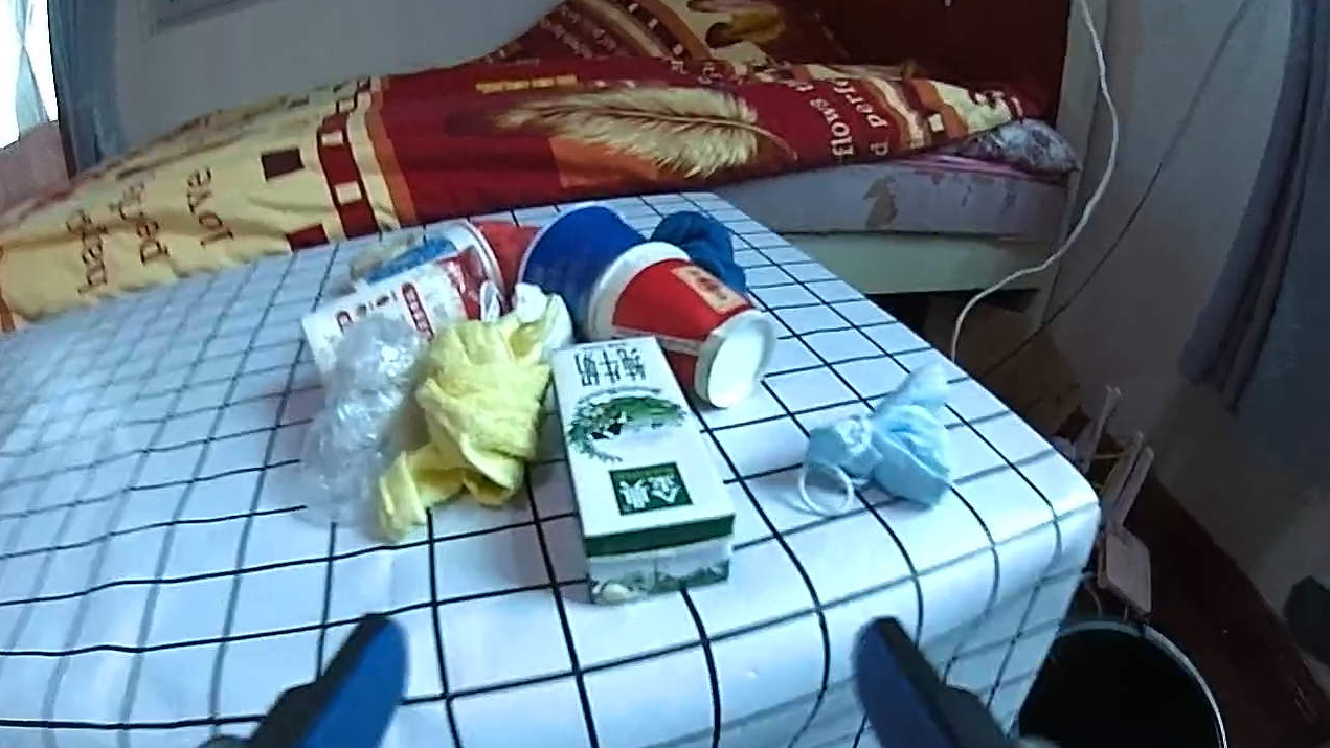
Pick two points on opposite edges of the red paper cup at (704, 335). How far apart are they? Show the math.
Physical span ≈ 9.6 cm
Endpoints: (607, 280), (766, 370)
Span in pixels = √((766 − 607)² + (370 − 280)²) = 183 px
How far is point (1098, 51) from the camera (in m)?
0.622
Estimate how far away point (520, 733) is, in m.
0.202
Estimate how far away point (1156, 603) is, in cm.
70.5
